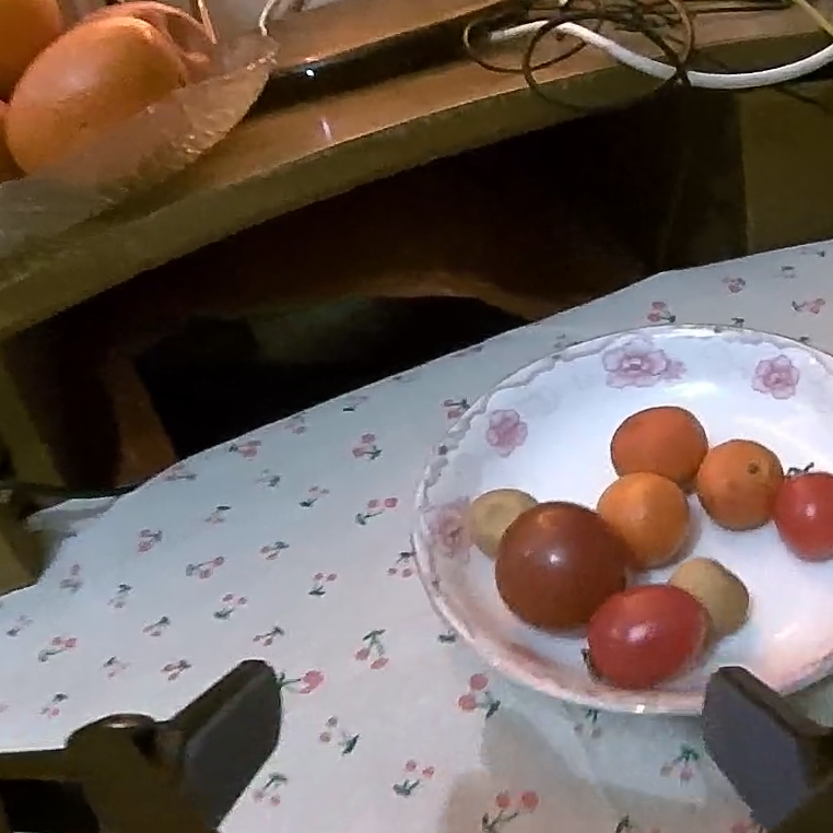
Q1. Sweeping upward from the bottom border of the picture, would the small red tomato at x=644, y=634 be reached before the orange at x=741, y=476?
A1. yes

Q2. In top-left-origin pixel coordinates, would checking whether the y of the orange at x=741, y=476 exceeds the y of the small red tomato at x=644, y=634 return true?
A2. no

